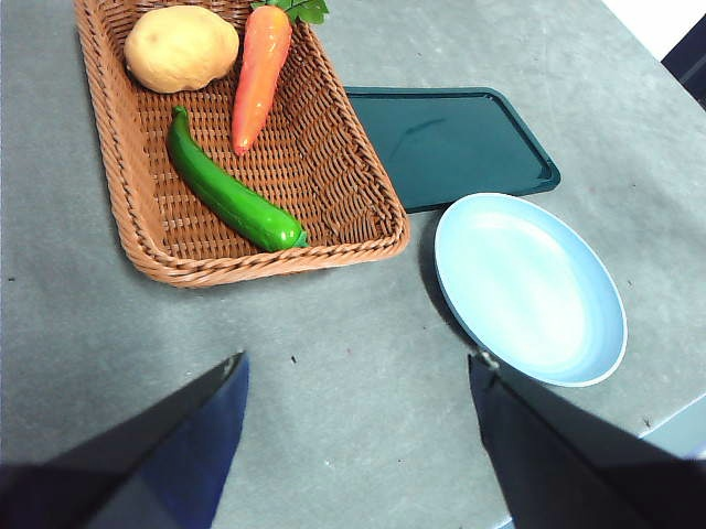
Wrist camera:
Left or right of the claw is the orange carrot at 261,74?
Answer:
left
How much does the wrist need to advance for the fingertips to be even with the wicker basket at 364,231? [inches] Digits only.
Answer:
9.8
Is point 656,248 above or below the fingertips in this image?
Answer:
above
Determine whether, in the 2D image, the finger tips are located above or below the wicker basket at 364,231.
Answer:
below
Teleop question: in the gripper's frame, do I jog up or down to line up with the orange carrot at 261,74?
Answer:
up
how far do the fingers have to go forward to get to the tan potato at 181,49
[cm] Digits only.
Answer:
30.5
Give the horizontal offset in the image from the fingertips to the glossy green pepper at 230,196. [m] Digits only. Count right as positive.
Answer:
-0.091
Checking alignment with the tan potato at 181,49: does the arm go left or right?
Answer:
left
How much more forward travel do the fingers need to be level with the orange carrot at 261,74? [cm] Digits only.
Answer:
33.0
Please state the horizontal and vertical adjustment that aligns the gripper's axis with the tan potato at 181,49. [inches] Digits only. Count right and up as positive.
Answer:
-5.4, 3.6
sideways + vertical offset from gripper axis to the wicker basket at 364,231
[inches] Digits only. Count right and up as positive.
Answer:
0.1, -1.5
